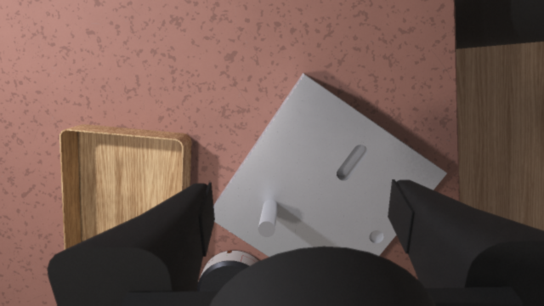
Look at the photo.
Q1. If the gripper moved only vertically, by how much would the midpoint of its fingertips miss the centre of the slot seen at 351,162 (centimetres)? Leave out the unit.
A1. 7.3

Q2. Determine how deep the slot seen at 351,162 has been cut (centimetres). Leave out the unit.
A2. 1.8

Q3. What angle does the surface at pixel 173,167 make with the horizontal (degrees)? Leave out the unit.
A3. 0

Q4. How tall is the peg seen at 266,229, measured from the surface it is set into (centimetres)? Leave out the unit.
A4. 5.9

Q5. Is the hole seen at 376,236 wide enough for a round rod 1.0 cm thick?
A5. yep

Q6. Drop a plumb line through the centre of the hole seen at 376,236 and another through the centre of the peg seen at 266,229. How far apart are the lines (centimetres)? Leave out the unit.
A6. 11.8

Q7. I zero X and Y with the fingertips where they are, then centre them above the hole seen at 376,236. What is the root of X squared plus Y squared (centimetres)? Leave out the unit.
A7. 15.4

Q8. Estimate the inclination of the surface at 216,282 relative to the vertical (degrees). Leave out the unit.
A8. 90

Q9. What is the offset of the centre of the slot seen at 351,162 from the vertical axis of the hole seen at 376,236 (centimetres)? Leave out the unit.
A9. 8.7

